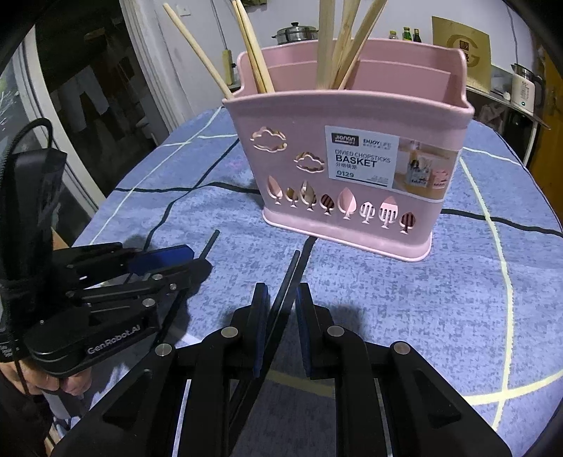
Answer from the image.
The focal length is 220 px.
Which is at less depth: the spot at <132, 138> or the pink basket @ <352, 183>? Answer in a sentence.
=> Comparing how far the spot at <132, 138> and the pink basket @ <352, 183> are from the camera, the nearer is the pink basket @ <352, 183>.
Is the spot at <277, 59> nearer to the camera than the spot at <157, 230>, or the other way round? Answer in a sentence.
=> Between the spot at <157, 230> and the spot at <277, 59>, the one closer to the camera is the spot at <277, 59>.
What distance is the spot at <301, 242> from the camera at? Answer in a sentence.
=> The picture puts the spot at <301, 242> at a depth of 165 mm.
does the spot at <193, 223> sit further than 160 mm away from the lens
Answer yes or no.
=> Yes.
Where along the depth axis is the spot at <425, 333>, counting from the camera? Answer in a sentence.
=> Relative to the camera, the spot at <425, 333> sits at a depth of 99 mm.
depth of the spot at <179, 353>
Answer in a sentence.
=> The camera is separated from the spot at <179, 353> by 68 mm.
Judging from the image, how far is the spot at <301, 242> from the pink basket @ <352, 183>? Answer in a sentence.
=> The pink basket @ <352, 183> lies at a distance from the spot at <301, 242> of about 63 mm.
